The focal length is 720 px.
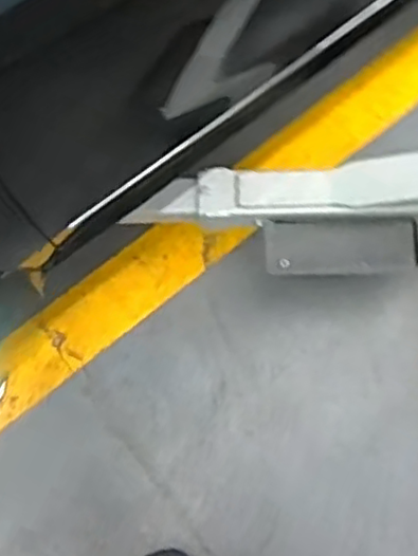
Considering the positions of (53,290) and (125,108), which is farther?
(53,290)

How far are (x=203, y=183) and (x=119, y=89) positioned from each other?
1.207 ft

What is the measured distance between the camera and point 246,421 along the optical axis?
1591 millimetres

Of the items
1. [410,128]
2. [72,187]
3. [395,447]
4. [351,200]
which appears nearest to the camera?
[72,187]

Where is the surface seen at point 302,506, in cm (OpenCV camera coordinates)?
(18.9, 45.8, 151.9)

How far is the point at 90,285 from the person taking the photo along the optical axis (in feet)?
5.436

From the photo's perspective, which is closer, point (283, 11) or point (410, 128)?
point (283, 11)

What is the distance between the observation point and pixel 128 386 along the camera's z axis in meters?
1.608

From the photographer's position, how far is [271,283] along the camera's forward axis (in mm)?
1682

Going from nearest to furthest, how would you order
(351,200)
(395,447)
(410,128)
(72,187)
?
(72,187)
(351,200)
(395,447)
(410,128)

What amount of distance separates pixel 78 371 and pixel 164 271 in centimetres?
29.1

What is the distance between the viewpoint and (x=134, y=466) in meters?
1.548

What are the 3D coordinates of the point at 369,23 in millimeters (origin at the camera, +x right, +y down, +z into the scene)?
(327, -517, 1414)

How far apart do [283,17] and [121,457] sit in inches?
37.16

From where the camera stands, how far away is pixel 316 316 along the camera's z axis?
1667 millimetres

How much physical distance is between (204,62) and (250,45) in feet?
0.310

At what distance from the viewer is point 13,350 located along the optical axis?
158.2 cm

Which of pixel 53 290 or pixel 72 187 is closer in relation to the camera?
pixel 72 187

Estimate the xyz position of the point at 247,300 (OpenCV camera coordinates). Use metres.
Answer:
(0.088, 0.050, 1.675)

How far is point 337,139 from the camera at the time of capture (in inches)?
71.99

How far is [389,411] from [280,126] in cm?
71.2

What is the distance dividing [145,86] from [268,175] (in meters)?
0.376

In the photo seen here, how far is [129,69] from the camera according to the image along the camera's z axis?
1.143 meters
